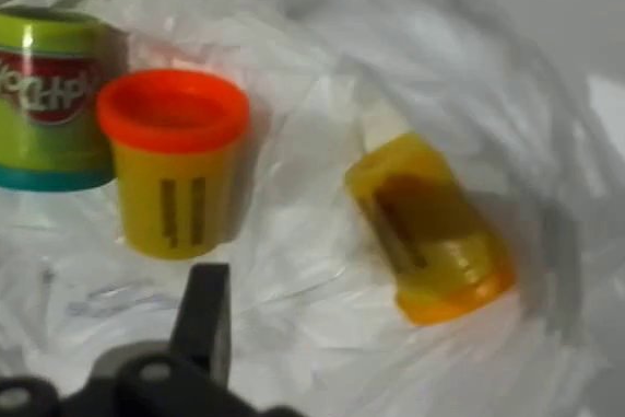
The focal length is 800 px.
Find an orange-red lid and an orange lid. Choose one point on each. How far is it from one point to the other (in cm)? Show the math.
Orange-red lid: pixel (174, 128), depth ~ 25.8 cm
Orange lid: pixel (459, 299), depth ~ 26.4 cm
Gap in the image plane ~ 10.8 cm
Depth gap = 26.4 - 25.8 = 0.6 cm
Total distance = sqrt(gap in the image plane**2 + depth gap**2) = sqrt(10.8**2 + 0.6**2) = 10.8 cm
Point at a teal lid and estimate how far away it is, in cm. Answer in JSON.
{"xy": [38, 177], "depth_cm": 26.5}
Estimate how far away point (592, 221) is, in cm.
23.8
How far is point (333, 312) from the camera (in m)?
0.324
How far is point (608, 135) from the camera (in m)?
0.285
